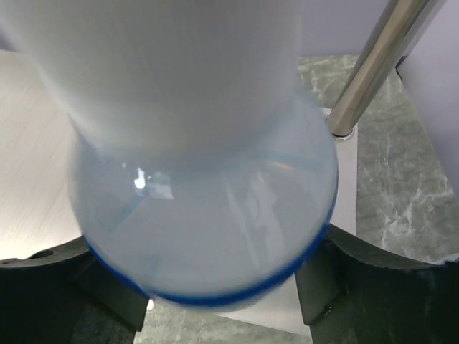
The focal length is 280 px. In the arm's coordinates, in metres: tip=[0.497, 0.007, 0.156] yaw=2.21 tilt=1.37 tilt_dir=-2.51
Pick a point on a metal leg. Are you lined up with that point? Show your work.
Metal leg: at (373, 72)
Spot straight below the gripper: (229, 259)
Offset right in the picture ≈ 0.102 m
Offset up in the picture ≈ 0.099 m
Picture right, in the arm's axes = (cos(yaw), sin(yaw)) = (cos(2.21), sin(2.21)) = (-0.597, 0.803)
Picture up, in the arm's axes = (-sin(yaw), cos(yaw)) = (-0.803, -0.597)
Move = offset right × picture right + offset up × picture up = 0.102 × (-0.597, 0.803) + 0.099 × (-0.803, -0.597) = (-0.140, 0.023) m
New position = tip + move = (0.497, 0.007) + (-0.140, 0.023) = (0.357, 0.030) m
Length of the move = √((-0.140)² + 0.023²) = 0.142 m
Lined up (within 0.02 m)? 0.142 ≥ 0.02, so no
